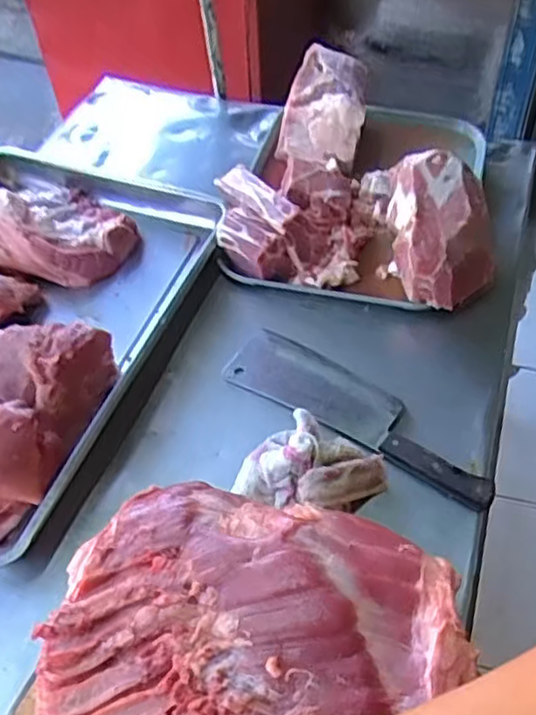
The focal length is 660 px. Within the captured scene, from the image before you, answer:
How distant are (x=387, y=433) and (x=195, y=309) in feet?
0.994

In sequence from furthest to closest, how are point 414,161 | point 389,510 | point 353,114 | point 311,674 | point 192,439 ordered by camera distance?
1. point 353,114
2. point 414,161
3. point 192,439
4. point 389,510
5. point 311,674

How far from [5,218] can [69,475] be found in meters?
0.381

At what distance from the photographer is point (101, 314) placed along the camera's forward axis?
3.132 ft

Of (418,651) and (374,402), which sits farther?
(374,402)

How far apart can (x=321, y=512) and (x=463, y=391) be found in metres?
0.311

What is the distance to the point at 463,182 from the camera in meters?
0.889

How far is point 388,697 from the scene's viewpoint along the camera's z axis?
1.444 feet

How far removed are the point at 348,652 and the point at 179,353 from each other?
47.9 cm

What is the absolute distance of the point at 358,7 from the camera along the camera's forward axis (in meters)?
2.210

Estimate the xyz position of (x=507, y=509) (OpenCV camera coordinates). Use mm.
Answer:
(523, 332, 1343)

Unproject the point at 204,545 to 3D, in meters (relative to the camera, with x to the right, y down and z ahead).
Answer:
(-0.051, 0.157, 0.532)

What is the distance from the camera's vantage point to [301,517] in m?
0.551

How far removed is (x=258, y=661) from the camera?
462mm

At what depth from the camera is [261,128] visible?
1157 mm

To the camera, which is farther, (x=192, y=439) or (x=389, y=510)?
(x=192, y=439)

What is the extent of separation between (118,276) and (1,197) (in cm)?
17.2

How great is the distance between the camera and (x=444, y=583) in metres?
0.503

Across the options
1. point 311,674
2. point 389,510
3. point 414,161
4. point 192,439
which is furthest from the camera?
point 414,161

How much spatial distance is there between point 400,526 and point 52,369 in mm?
415

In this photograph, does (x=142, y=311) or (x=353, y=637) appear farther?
(x=142, y=311)

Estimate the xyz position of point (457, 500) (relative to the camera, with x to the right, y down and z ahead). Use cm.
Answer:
(20.5, 15.5, 67.1)

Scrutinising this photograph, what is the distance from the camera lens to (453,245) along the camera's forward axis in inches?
32.48
